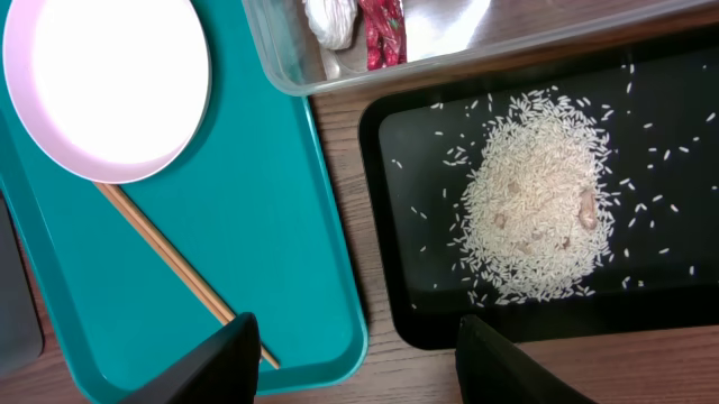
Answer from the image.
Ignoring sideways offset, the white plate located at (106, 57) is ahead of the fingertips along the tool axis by 25.6 cm.
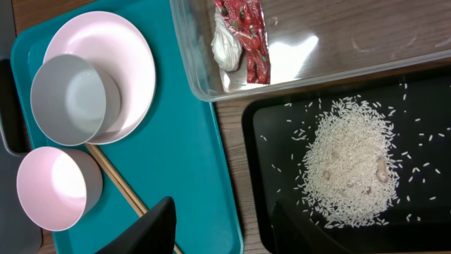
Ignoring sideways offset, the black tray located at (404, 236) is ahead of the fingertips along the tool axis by 11.7 cm.
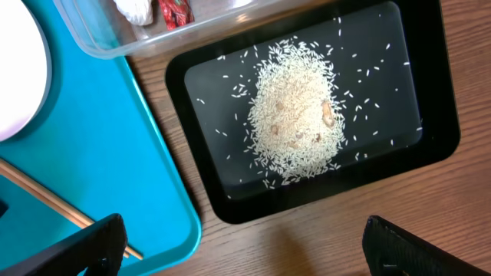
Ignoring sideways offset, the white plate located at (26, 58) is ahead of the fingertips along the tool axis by 20.0 cm.
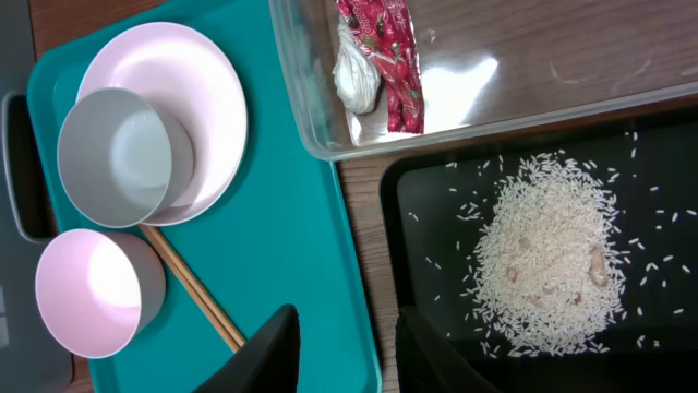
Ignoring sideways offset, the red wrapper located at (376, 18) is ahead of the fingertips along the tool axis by 22.4 cm.
